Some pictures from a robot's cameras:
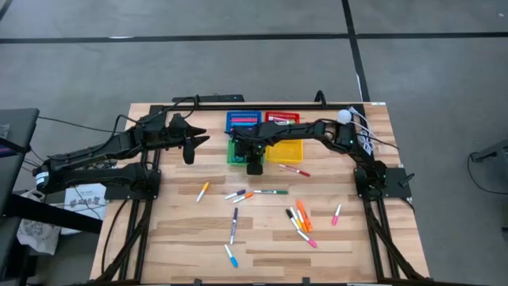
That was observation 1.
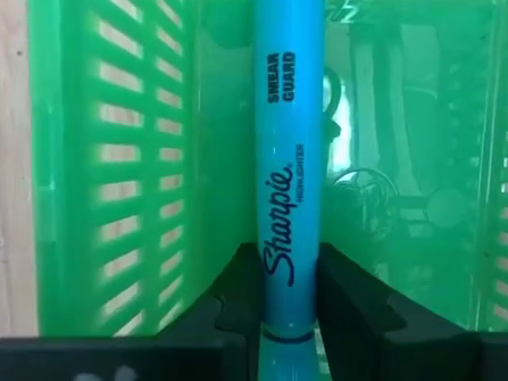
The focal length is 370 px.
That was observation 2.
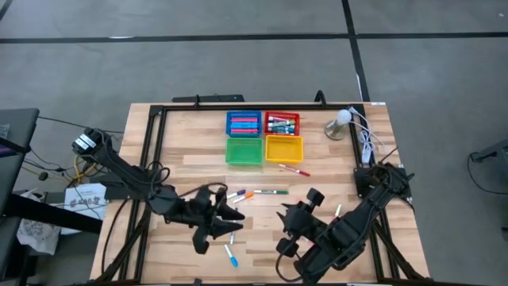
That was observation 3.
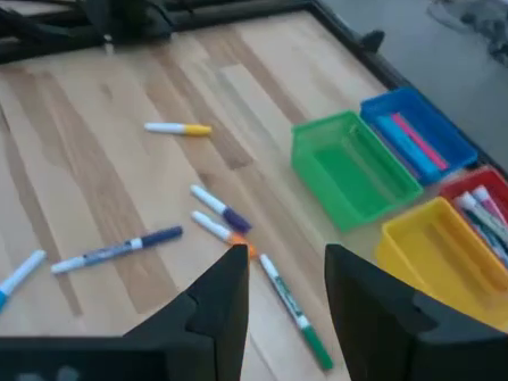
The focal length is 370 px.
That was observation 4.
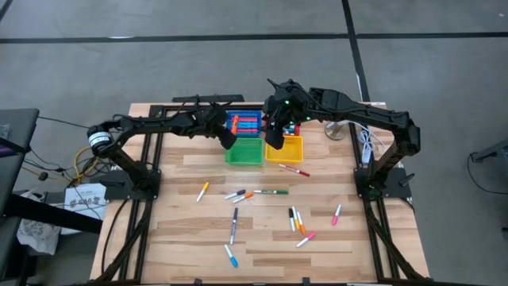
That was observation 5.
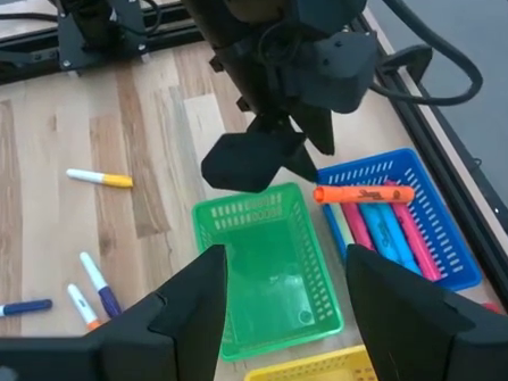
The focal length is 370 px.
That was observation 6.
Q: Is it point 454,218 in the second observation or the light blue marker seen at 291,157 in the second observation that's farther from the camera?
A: Point 454,218 in the second observation.
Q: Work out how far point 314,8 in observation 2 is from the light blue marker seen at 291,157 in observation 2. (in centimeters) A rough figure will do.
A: 3 centimetres.
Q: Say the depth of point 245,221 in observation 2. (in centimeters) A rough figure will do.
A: 11 centimetres.
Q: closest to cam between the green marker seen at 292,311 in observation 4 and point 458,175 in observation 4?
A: The green marker seen at 292,311 in observation 4.
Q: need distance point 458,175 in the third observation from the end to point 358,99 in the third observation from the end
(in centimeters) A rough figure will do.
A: 20 centimetres.
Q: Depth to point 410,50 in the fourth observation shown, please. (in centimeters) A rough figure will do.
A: 246 centimetres.
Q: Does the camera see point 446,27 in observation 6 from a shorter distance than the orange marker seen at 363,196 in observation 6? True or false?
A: False.
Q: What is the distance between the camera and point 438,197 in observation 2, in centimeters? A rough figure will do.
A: 11 centimetres.
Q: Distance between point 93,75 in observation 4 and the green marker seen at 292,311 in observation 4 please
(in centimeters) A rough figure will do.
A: 42 centimetres.
